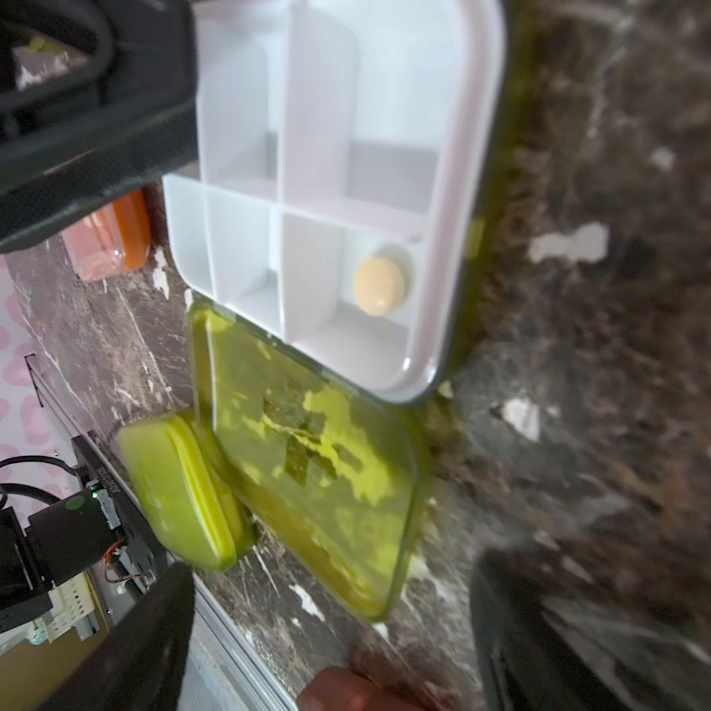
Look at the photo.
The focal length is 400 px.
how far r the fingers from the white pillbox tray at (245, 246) approx 79 mm
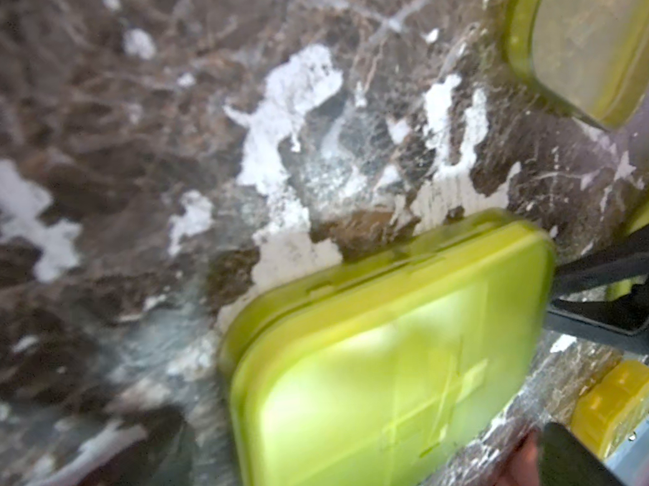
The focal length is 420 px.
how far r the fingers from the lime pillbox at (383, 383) approx 13 mm
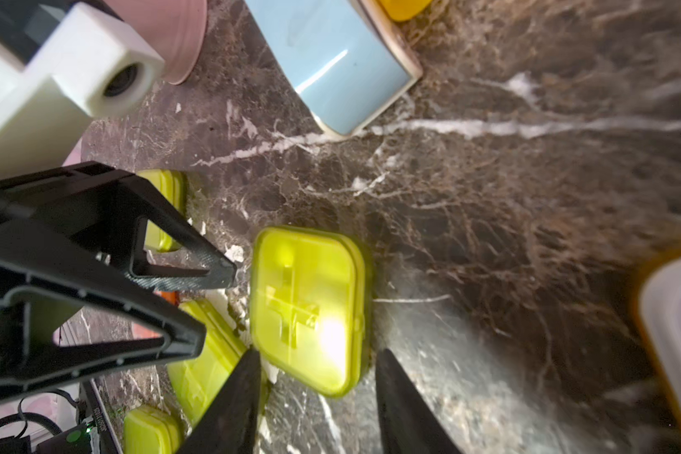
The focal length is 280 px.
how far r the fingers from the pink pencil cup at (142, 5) approx 242 mm
